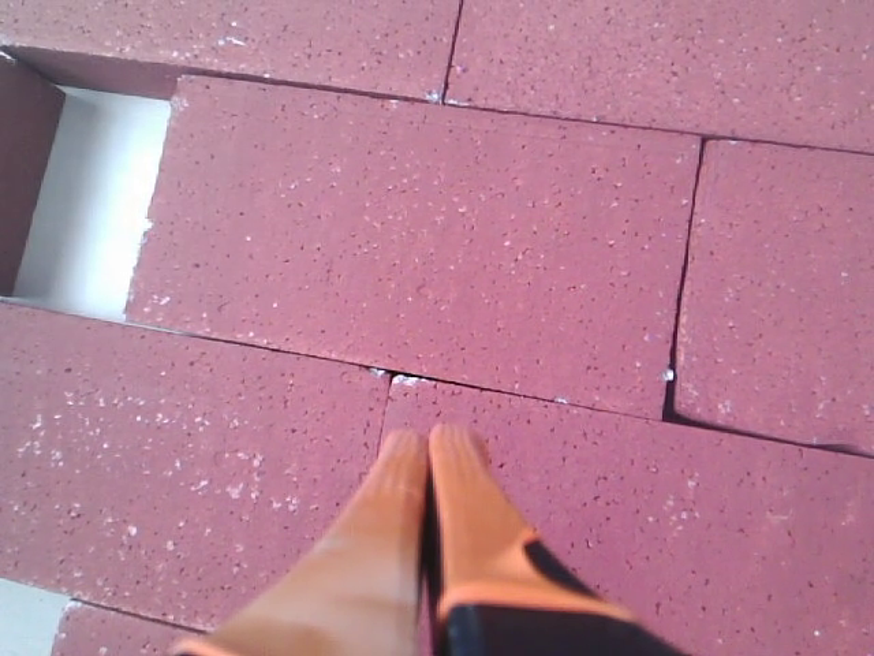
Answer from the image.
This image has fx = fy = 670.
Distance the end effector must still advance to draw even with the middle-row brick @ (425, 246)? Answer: 18.0 centimeters
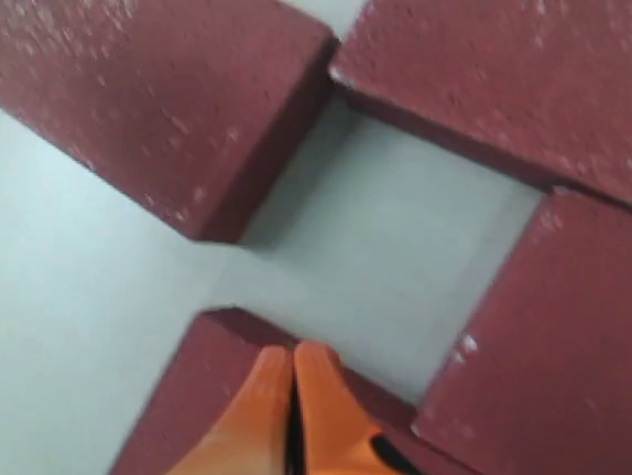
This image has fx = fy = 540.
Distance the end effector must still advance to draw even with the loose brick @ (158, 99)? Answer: 15.4 centimeters
